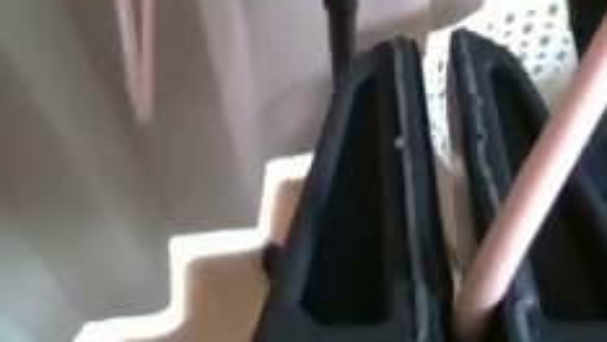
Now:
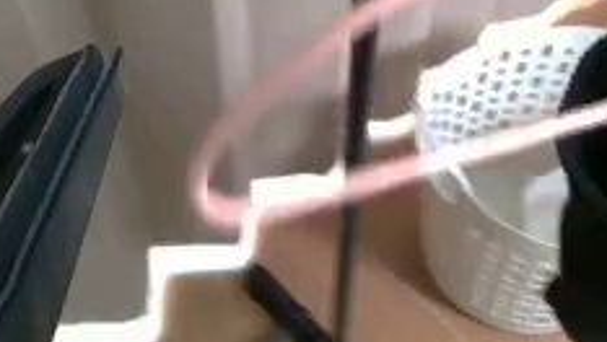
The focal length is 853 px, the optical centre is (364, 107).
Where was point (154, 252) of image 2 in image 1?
[175, 242]
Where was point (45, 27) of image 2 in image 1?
[25, 43]
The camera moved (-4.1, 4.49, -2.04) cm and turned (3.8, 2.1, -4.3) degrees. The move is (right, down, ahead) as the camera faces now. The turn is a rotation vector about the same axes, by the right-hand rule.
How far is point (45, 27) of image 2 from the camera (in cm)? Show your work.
Match in image 1: (25, 43)
Lens distortion: small
With the camera's turn undone = (25, 43) rotated by (-3.8, -2.1, 4.3) degrees = (-7, 72)
Parallax in x = -7 − 45 = -52 px
Pixels from centre = -7 − 364 = -371 px
Depth = (focal length × move right − pixels from centre × move ahead) ÷ parallax = (853 × (-4.1) − (-371) × (-2.04)) ÷ (-52) = (-3497.3 − 756.84) ÷ (-52) = -4254.14 ÷ (-52) = 81.8 cm
